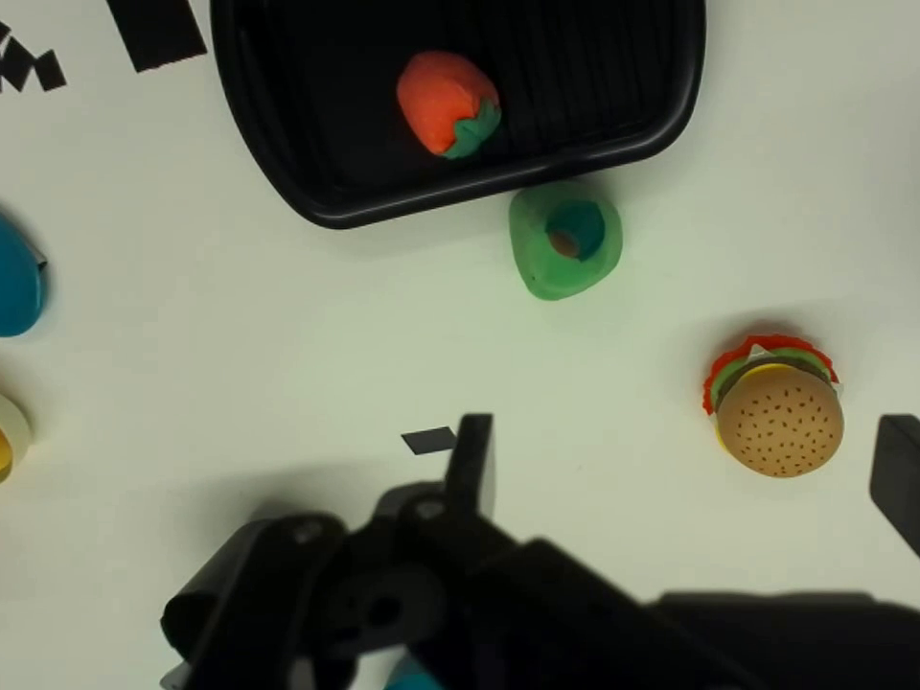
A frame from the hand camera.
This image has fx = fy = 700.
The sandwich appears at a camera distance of 14.5 inches.
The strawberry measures 2.1 inches across.
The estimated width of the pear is 2.3 inches.
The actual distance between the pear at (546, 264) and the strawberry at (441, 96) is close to 3.9 inches.
